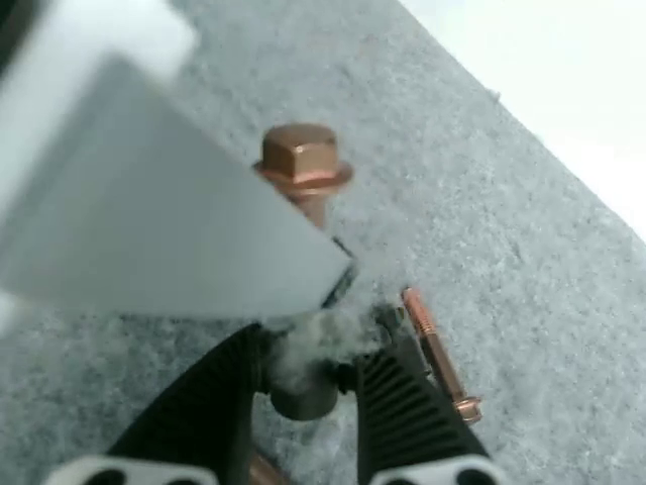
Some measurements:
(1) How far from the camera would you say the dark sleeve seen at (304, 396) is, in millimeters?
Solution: around 118mm
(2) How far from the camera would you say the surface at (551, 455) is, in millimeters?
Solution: around 228mm
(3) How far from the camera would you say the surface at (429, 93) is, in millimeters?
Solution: around 411mm
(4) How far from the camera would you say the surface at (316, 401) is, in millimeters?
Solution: around 119mm
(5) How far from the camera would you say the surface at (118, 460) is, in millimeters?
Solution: around 71mm
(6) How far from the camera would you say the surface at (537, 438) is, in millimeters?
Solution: around 231mm
